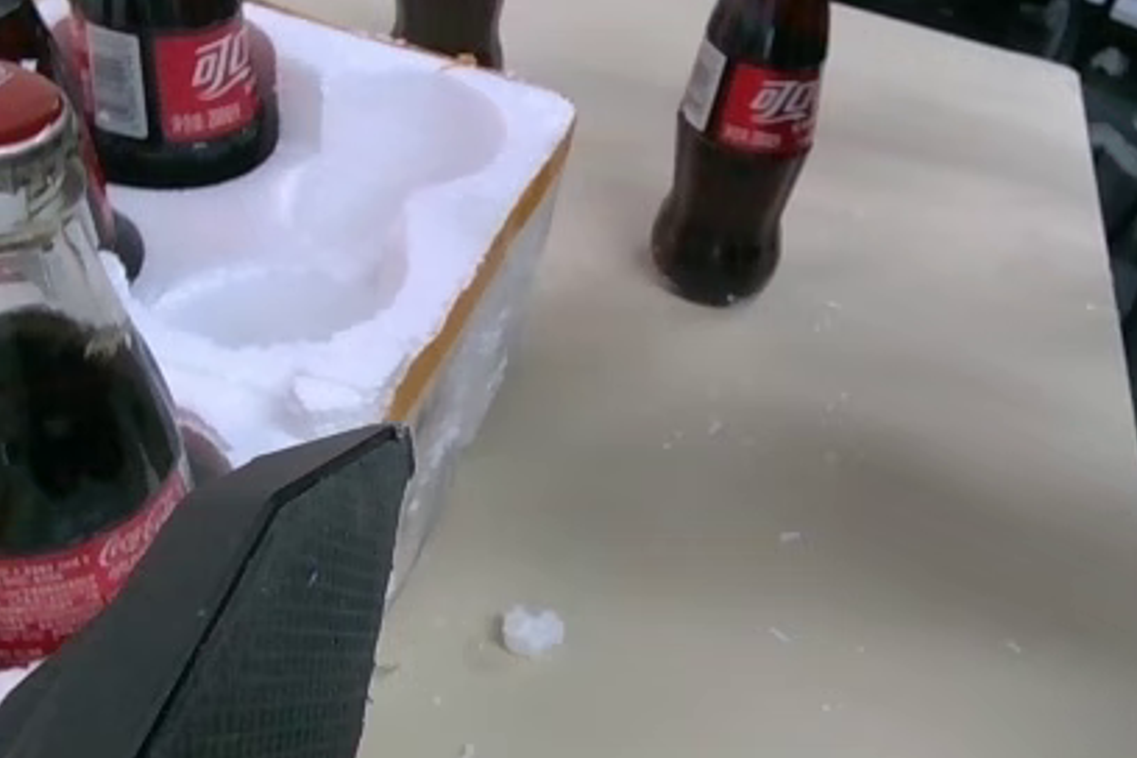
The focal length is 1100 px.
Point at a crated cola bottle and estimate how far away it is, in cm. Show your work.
Pixel: (751, 98)
Edge pixels: (697, 57), (817, 91)
Size in the image = √((817 - 697)² + (91 - 57)²) = 125 px
Actual size ≈ 4.6 cm
Depth = focal length × actual size / size in the image = 1100 × 4.6 / 125 = 40.5 cm
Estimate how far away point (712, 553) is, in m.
0.35
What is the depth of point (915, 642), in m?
0.34
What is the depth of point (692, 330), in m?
0.44
